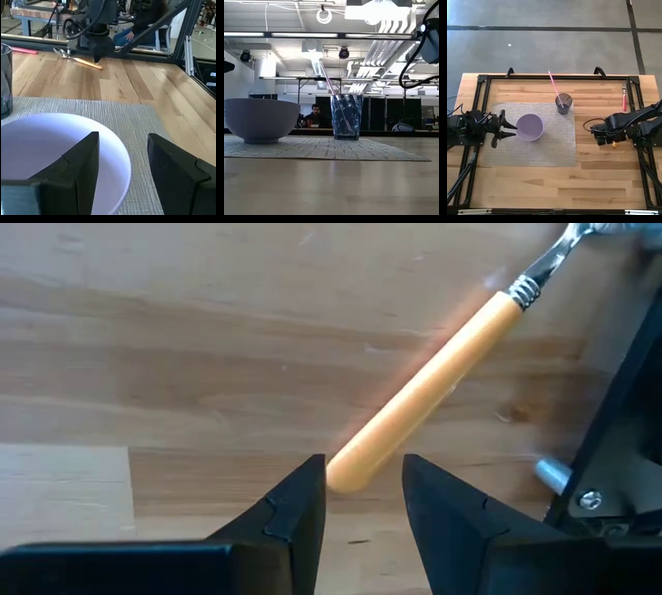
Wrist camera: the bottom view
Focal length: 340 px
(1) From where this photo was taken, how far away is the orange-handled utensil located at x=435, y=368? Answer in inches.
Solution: about 4.9 in
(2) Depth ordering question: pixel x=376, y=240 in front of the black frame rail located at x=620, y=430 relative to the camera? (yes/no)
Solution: yes
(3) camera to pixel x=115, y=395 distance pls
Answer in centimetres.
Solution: about 11.1 cm
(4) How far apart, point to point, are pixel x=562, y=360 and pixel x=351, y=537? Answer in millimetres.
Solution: about 124 mm
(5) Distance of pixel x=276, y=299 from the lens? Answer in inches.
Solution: about 4.3 in
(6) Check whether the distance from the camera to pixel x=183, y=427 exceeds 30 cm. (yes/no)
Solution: no
